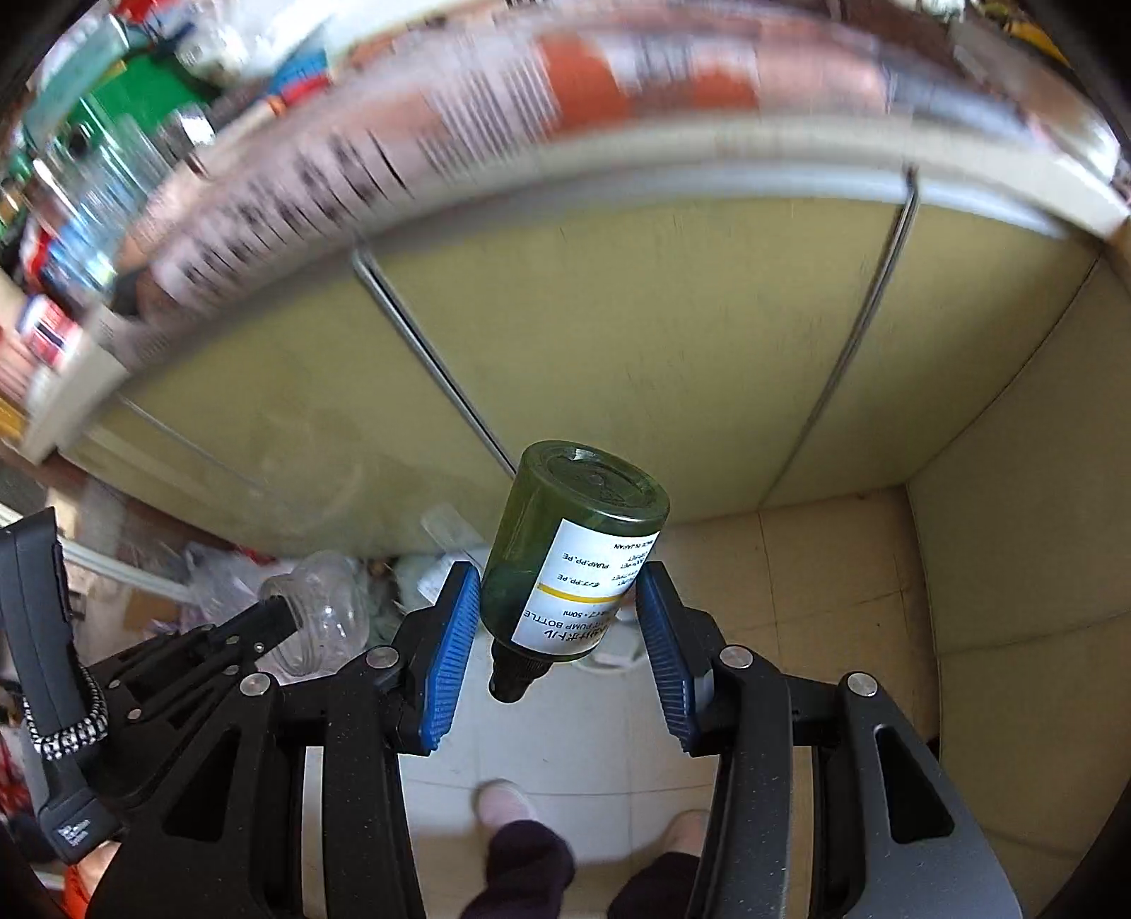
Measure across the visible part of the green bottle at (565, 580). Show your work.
Physical span ≈ 3.5 cm
Endpoints: (490, 555), (621, 599)
Span in pixels = √((621 − 490)² + (599 − 555)²) = 138 px
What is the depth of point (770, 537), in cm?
70.2
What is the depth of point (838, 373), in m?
0.302
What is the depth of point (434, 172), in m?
0.137
